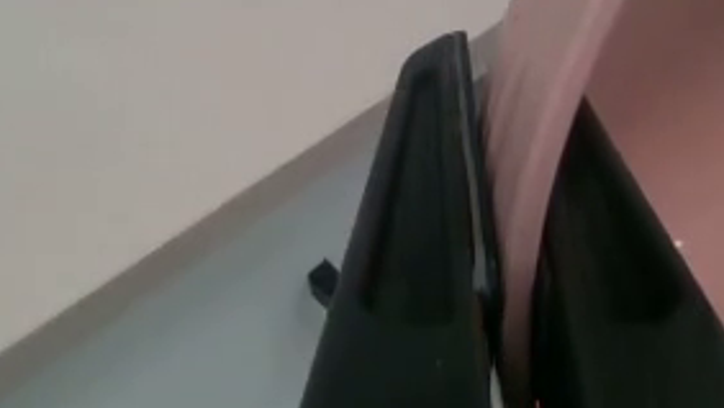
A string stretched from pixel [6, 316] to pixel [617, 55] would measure 21.2cm.
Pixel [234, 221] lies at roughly 30.0cm from the camera.
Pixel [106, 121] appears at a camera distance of 31.9cm.
